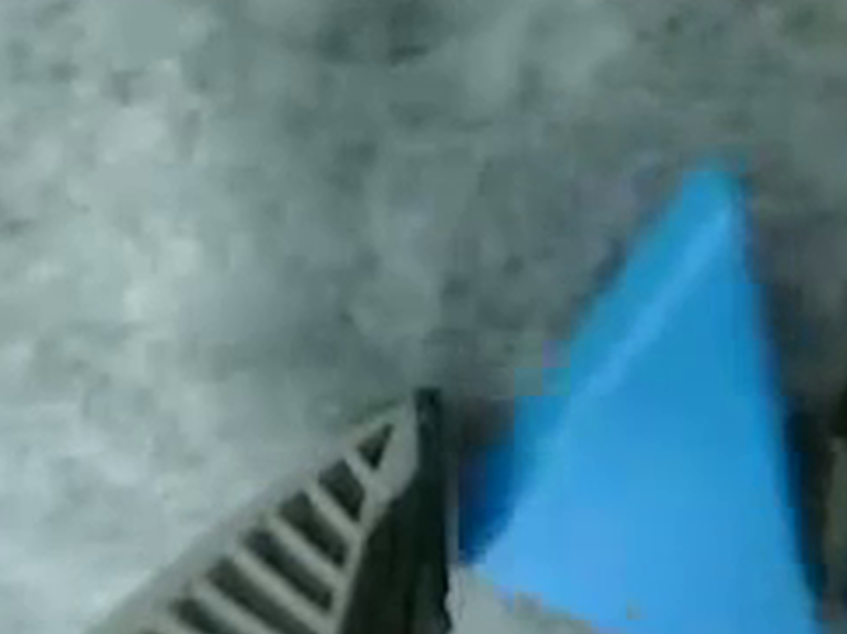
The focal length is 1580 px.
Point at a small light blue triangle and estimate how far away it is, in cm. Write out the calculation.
Position in the image: (663, 457)
Opposite edges: (465, 515), (793, 443)
Apparent size = √((793 − 465)² + (515 − 443)²) = 336 px
Physical size ≈ 2.5 cm
Distance = focal length × physical size / apparent size = 1580 × 2.5 / 336 = 11.8 cm
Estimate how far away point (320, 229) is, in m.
0.107
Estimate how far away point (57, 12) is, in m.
0.099
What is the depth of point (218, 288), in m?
0.108
